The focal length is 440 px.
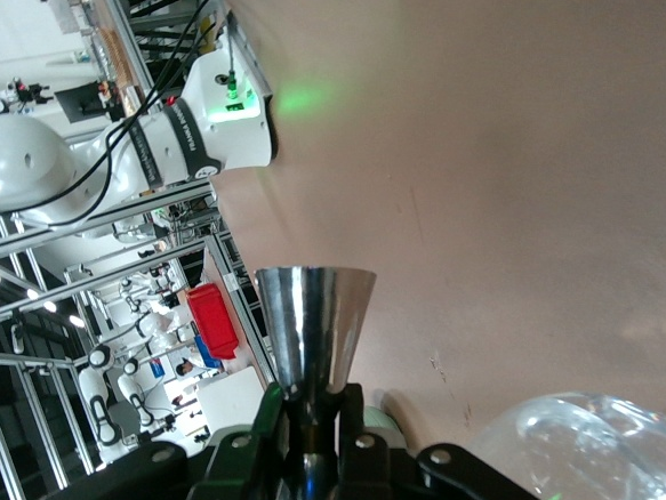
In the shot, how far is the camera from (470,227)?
0.379m

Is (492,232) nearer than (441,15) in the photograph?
No

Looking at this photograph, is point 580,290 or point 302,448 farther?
point 580,290

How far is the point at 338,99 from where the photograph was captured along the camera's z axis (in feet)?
1.654

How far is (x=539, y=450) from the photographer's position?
175 millimetres

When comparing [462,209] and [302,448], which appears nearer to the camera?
[302,448]

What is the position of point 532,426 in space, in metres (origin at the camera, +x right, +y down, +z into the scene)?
(0.082, 0.073, 0.178)

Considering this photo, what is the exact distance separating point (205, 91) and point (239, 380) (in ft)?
5.202

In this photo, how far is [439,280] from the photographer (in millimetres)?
449

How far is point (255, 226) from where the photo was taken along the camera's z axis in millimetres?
1090

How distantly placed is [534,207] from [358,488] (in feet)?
0.884

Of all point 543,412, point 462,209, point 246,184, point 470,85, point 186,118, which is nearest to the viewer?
point 543,412

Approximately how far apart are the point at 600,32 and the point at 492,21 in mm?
75

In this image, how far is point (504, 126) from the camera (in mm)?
309

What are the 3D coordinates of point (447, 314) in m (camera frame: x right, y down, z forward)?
(0.119, 0.067, 0.458)

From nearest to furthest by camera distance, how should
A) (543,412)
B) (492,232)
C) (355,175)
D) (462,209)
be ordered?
(543,412), (492,232), (462,209), (355,175)

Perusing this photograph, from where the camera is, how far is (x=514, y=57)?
0.282 m

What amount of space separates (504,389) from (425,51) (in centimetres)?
31.1

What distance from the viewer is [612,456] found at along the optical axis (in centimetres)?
16.3

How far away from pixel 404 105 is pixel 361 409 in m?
0.321

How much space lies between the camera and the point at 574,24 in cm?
24.2

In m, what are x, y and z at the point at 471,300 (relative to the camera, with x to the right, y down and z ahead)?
(0.130, 0.048, 0.413)

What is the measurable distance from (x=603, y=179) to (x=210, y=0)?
2.452 ft
